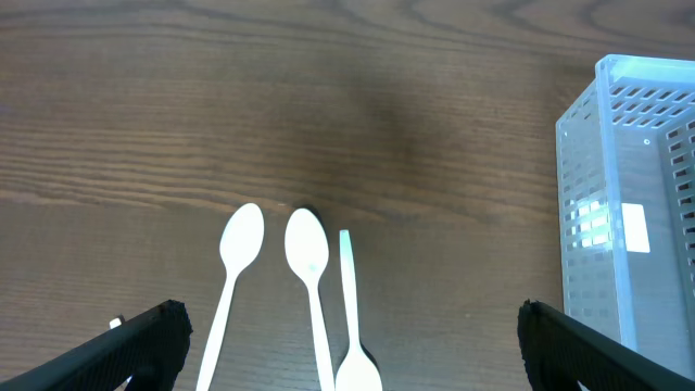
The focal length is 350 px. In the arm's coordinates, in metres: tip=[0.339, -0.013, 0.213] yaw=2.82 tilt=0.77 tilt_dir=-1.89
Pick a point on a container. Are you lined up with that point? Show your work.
Container: pixel (626, 126)
Spot straight below the gripper: (346, 314)
Gap right in the image ≈ 0.273 m
Gap up in the image ≈ 0.178 m
Image right, in the arm's axes = (cos(yaw), sin(yaw)) = (cos(2.82), sin(2.82)) = (-0.949, 0.316)
Image up, in the arm's axes = (-sin(yaw), cos(yaw)) = (-0.316, -0.949)
Move = gap right × image right + gap up × image up = 0.273 × (-0.949, 0.316) + 0.178 × (-0.316, -0.949) = (-0.315, -0.083) m
Goal = tip + move = (0.339, -0.013) + (-0.315, -0.083) = (0.024, -0.096) m
Length of the move = √((-0.315)² + (-0.083)²) = 0.326 m
Lined up (within 0.02 m)? 0.326 ≥ 0.02, so no
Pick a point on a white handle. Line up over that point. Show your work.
White handle: pixel (324, 364)
Spot straight below the gripper: (346, 314)
Gap right in the image ≈ -0.018 m
Gap up in the image ≈ -0.041 m
Image right, in the arm's axes = (cos(yaw), sin(yaw)) = (cos(2.82), sin(2.82)) = (-0.949, 0.316)
Image up, in the arm's axes = (-sin(yaw), cos(yaw)) = (-0.316, -0.949)
Move = gap right × image right + gap up × image up = -0.018 × (-0.949, 0.316) + (-0.041) × (-0.316, -0.949) = (0.030, 0.033) m
Goal = tip + move = (0.339, -0.013) + (0.030, 0.033) = (0.369, 0.020) m
Length of the move = √(0.030² + 0.033²) = 0.045 m
Lined up before the move (within 0.02 m)? 0.045 ≥ 0.02, so no
